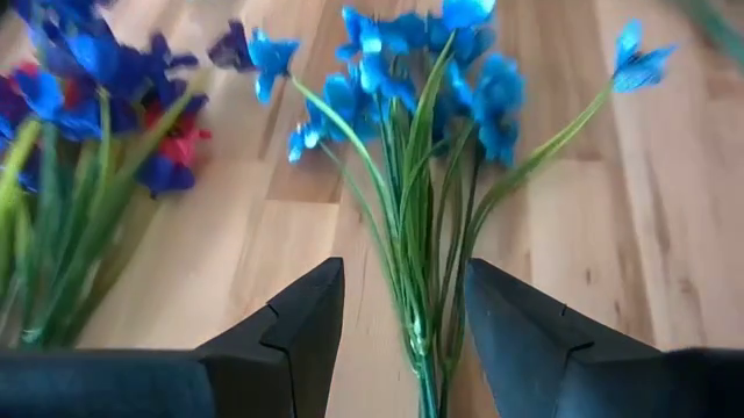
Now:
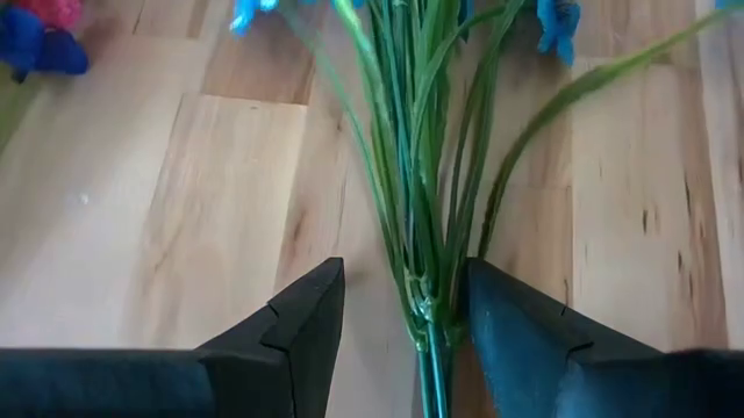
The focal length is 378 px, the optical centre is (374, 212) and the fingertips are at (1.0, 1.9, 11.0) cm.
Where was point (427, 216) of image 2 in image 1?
[418, 263]
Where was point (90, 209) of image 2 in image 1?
[194, 282]
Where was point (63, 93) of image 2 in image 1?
[178, 203]
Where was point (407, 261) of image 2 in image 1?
[407, 306]
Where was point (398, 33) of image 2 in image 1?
[393, 159]
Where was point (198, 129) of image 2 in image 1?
[265, 223]
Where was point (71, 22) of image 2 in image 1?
[186, 158]
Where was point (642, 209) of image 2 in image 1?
[585, 267]
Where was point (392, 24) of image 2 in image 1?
[389, 154]
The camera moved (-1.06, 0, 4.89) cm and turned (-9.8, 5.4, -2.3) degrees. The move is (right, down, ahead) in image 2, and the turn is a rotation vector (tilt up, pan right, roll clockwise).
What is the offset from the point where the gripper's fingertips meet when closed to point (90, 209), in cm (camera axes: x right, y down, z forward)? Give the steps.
Match in image 1: (194, 282)
Lens distortion: small
Corrected for the turn = (194, 282) rotated by (9.8, -5.4, 2.3) degrees = (150, 210)
Disparity in x = 150 − 90 = 60 px
Pixels from centre = 150 − 374 = -224 px
Depth = (focal length × move right − pixels from centre × move ahead) ÷ disparity = (378 × (-1.06) − (-224) × 4.89) ÷ 60 = (-400.68 − (-1095.36)) ÷ 60 = 694.68 ÷ 60 = 11.6 cm
Right of the camera = (x − centre x) × depth ÷ focal length = (90 − 374) × 11.6 ÷ 378 = -8.7 cm
Down from the camera = (y − centre y) × depth ÷ focal length = (209 − 212) × 11.6 ÷ 378 = -0.1 cm
From the fingertips = (right, down, depth) − fingertips = (-8.7, -0.1, 11.6) − (1.0, 1.9, 11.0) = (-9.7, -2.0, 0.6) cm
If I closed now, would that point be between the fingertips? no
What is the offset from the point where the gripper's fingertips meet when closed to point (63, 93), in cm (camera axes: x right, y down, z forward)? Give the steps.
Match in image 1: (178, 203)
Lens distortion: small
Corrected for the turn = (178, 203) rotated by (9.8, -5.4, 2.3) degrees = (127, 126)
Disparity in x = 127 − 63 = 64 px
Pixels from centre = 127 − 374 = -247 px
Depth = (focal length × move right − pixels from centre × move ahead) ÷ disparity = (378 × (-1.06) − (-247) × 4.89) ÷ 64 = (-400.68 − (-1207.83)) ÷ 64 = 807.15 ÷ 64 = 12.6 cm
Right of the camera = (x − centre x) × depth ÷ focal length = (63 − 374) × 12.6 ÷ 378 = -10.4 cm
Down from the camera = (y − centre y) × depth ÷ focal length = (93 − 212) × 12.6 ÷ 378 = -4.0 cm
From the fingertips = (right, down, depth) − fingertips = (-10.4, -4.0, 12.6) − (1.0, 1.9, 11.0) = (-11.4, -5.9, 1.6) cm
If I closed now, would that point be between the fingertips? no
